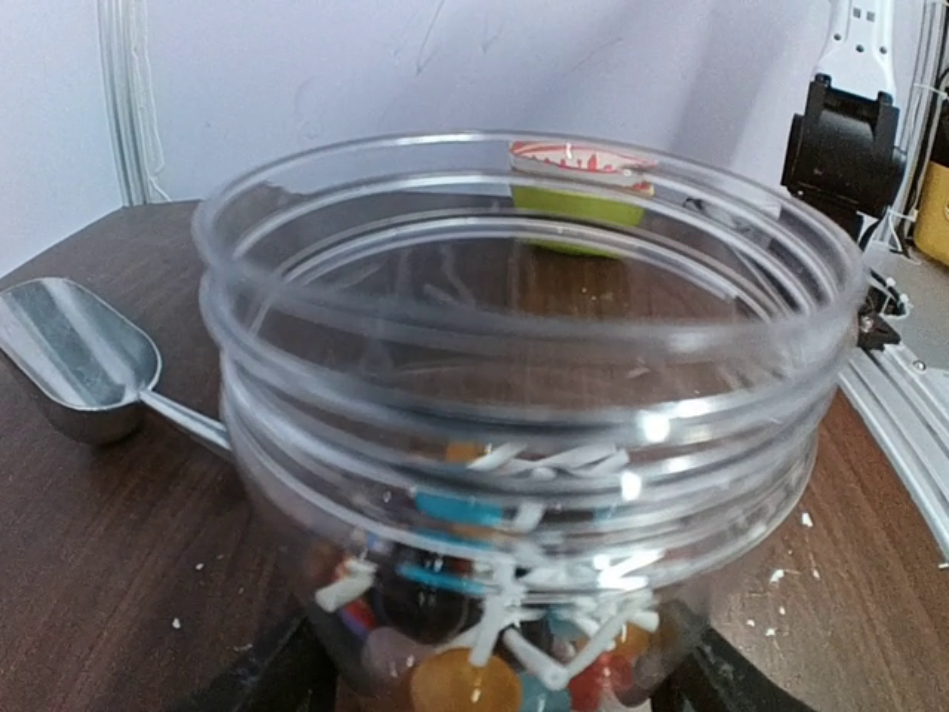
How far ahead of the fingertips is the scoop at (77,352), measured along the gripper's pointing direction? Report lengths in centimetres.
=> 9.7 cm
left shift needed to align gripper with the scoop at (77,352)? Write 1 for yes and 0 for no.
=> 1
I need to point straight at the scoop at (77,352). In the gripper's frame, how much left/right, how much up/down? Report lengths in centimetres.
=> 18.8 cm left / 2.3 cm up
